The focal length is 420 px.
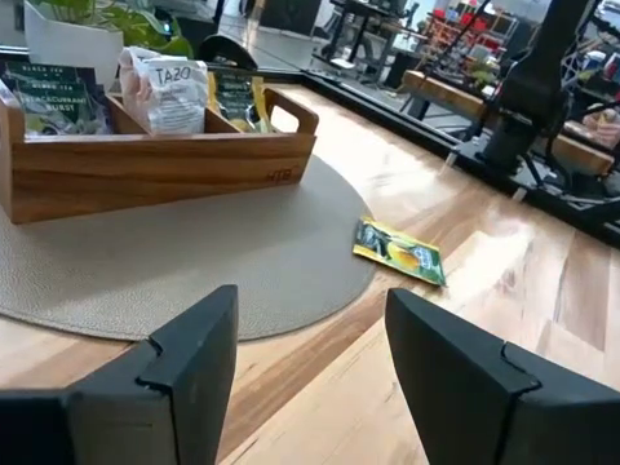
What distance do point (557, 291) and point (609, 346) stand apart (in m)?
0.07

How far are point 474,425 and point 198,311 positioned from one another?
0.05 meters

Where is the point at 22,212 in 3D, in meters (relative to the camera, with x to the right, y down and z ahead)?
(-0.159, -0.011, 0.220)

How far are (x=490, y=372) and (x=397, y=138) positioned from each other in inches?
24.90

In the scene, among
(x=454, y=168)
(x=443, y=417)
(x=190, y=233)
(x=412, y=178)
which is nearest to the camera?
(x=443, y=417)

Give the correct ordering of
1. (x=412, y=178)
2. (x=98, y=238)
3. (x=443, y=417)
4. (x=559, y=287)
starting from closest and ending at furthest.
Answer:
1. (x=443, y=417)
2. (x=98, y=238)
3. (x=559, y=287)
4. (x=412, y=178)

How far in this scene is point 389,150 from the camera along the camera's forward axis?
59.5 cm

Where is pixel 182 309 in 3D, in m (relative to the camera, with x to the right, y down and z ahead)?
(-0.066, 0.040, 0.214)

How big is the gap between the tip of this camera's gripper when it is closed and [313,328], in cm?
13.1

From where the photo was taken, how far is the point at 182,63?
0.29 meters

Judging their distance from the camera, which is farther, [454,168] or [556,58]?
[454,168]

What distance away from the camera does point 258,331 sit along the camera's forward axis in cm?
21.9

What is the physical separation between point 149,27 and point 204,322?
1.223 ft

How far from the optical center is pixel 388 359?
23.7 cm

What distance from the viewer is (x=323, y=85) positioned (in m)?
0.76

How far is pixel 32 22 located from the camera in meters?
0.34

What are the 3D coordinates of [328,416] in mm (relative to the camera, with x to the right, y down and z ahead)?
(8, 84, 191)

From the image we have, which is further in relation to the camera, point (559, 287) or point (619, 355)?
point (559, 287)

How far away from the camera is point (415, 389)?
0.09 meters

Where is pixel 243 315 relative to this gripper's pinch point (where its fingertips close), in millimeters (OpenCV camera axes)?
(-39, 25, 115)

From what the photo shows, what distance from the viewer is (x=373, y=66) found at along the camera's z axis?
14.174 ft

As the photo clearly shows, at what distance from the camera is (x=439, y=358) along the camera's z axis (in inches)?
3.17

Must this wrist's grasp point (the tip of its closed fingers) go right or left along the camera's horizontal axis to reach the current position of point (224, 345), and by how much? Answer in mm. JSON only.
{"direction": "left", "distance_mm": 21}

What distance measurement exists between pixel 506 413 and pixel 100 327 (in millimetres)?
176

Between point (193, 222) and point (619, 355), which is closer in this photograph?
point (193, 222)

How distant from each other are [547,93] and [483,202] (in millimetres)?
163

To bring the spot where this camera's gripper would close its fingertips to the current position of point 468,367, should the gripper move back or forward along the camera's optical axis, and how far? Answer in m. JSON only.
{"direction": "back", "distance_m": 0.038}
